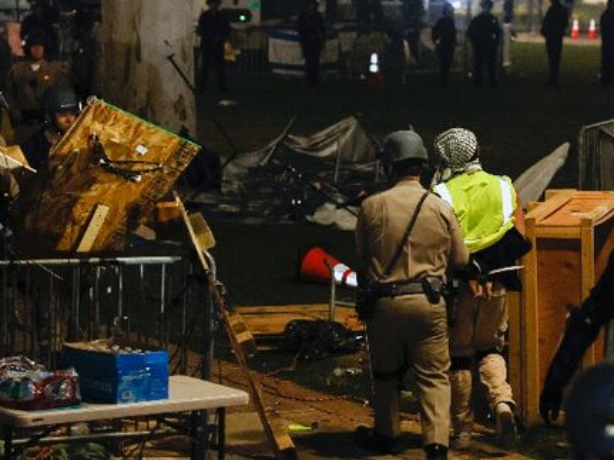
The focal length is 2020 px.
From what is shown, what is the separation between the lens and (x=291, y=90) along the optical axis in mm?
41174

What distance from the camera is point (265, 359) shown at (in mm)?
14142

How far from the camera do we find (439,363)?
429 inches

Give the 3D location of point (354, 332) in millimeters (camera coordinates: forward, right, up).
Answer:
(14432, 337, -734)

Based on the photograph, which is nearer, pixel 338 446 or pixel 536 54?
pixel 338 446

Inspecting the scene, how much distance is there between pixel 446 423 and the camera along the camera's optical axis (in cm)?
1083

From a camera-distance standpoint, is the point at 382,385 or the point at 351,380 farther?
the point at 351,380

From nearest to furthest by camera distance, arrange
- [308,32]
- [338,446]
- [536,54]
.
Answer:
[338,446]
[308,32]
[536,54]

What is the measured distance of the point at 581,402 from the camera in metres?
4.57

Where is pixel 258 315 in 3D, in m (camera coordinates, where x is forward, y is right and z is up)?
(15.26, -0.37, -0.65)

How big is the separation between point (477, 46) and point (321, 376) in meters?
28.3

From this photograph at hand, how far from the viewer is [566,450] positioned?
37.7 feet

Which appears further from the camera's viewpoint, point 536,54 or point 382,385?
point 536,54

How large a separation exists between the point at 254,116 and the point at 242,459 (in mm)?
23717

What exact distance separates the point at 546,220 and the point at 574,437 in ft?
24.8

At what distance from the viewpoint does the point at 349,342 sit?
1417 centimetres

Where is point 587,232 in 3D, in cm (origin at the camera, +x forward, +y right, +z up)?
(1182, 165, -2)

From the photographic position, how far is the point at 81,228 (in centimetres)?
1073

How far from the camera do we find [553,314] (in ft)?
39.5

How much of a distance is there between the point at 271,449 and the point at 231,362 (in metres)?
2.78

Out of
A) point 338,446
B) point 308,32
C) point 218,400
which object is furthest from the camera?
point 308,32

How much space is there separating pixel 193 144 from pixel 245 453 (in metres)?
1.86

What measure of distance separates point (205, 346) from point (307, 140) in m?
12.2
